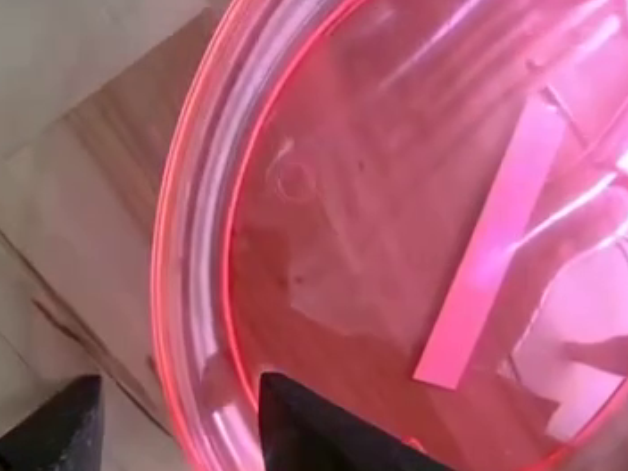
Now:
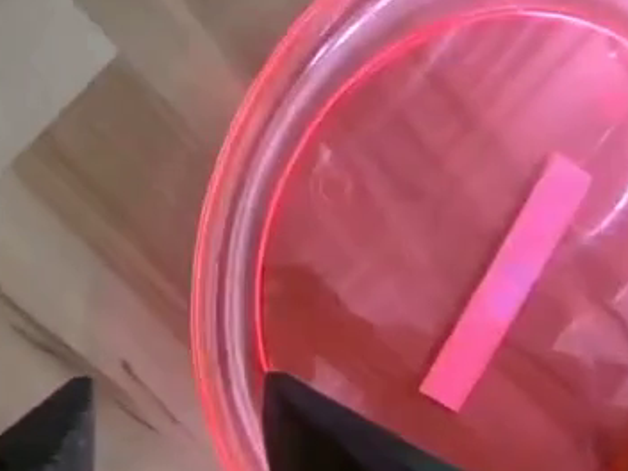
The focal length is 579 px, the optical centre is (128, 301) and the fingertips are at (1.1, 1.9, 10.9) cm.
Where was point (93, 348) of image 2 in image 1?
[119, 340]
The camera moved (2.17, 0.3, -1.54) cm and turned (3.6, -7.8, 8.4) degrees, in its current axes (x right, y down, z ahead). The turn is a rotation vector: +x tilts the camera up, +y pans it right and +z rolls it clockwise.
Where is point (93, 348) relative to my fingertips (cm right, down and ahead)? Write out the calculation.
In image 1: (119, 340)
Lens distortion: small
Corrected for the turn = (119, 340) rotated by (-3.6, 7.8, -8.4) degrees = (207, 372)
Disparity in x = 207 - 93 = 114 px
Pixels from centre = 207 - 128 = 79 px
Depth = (focal length · move right - pixels from centre · move ahead) / disparity = (579 · 2.17 - 79 · (-1.54)) / 114 = (1256.43 - (-121.66)) / 114 = 1378.09 / 114 = 12.1 cm
Right of the camera = (x - centre x) · depth / focal length = (93 - 128) · 12.1 / 579 = -0.7 cm
Down from the camera = (y - centre y) · depth / focal length = (348 - 301) · 12.1 / 579 = 1.0 cm
Offset = (right, down, depth) - fingertips = (-0.7, 1.0, 12.1) - (1.1, 1.9, 10.9) = (-1.8, -0.9, 1.2) cm
Between the fingers? maybe
